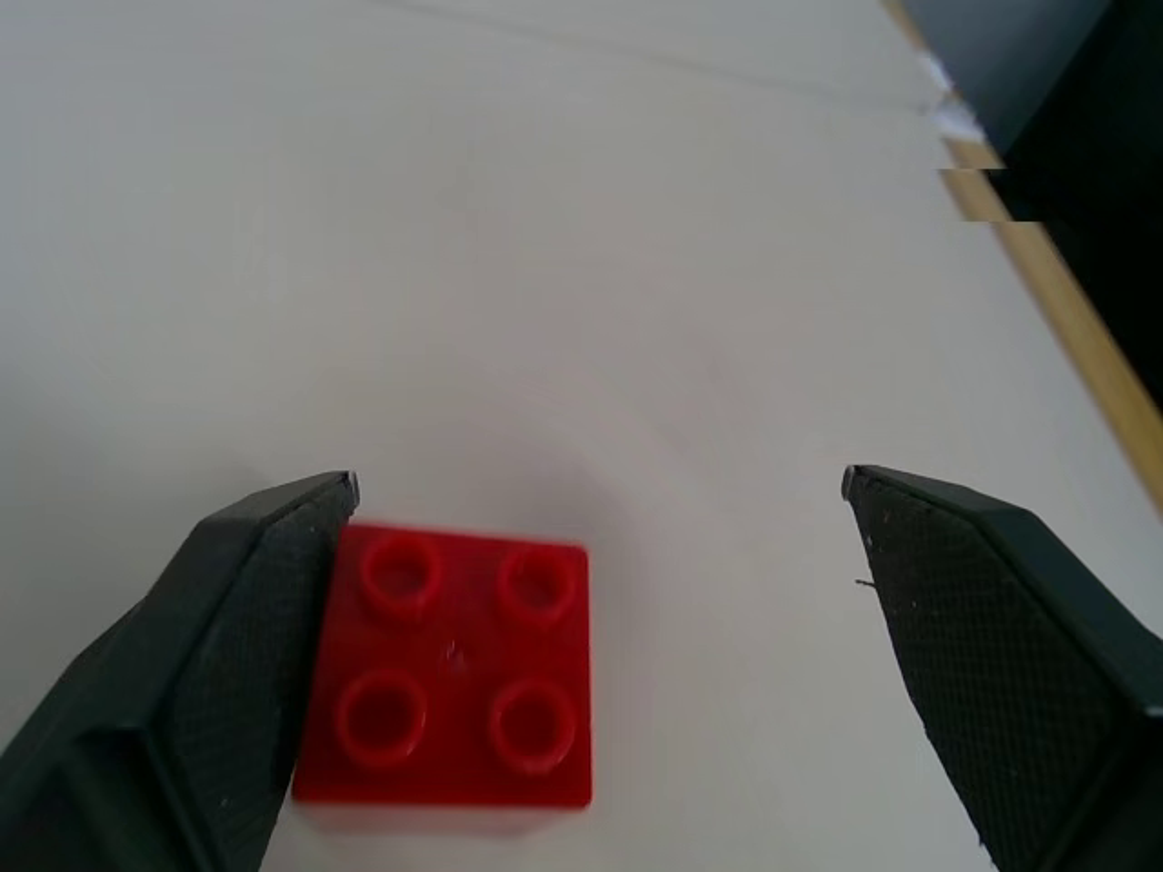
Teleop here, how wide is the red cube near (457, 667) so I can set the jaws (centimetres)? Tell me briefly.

It measures about 3.3 cm.

